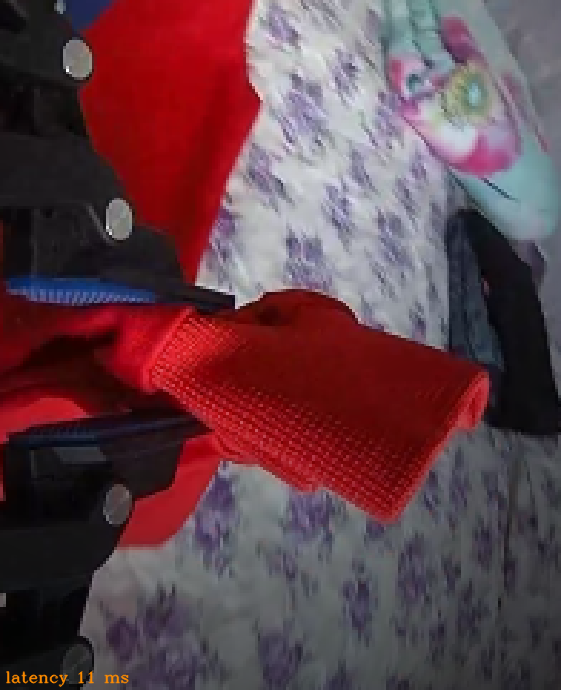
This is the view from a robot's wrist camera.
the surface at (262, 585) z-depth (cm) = 28.8
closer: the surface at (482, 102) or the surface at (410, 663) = surface at (410, 663)
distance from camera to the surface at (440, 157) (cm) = 65.3
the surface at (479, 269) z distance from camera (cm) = 62.1
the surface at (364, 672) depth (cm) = 34.7
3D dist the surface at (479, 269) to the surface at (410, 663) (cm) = 45.8
